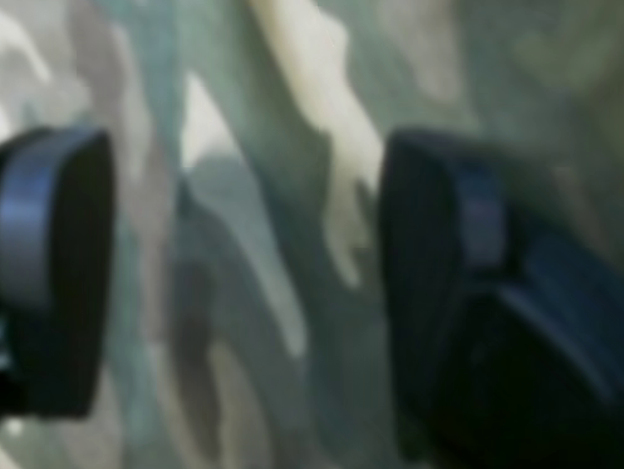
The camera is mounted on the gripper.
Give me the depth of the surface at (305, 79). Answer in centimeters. 9.7
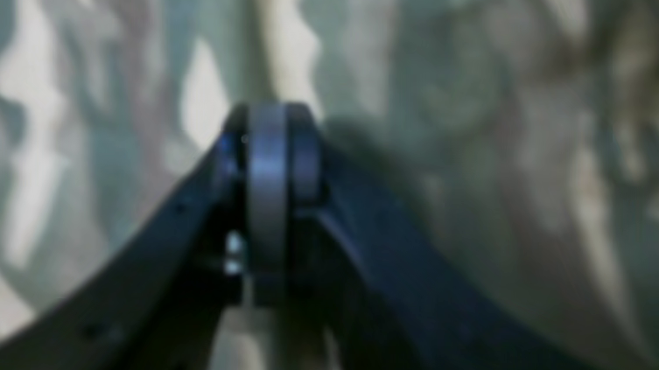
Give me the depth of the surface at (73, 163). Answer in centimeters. 11.0
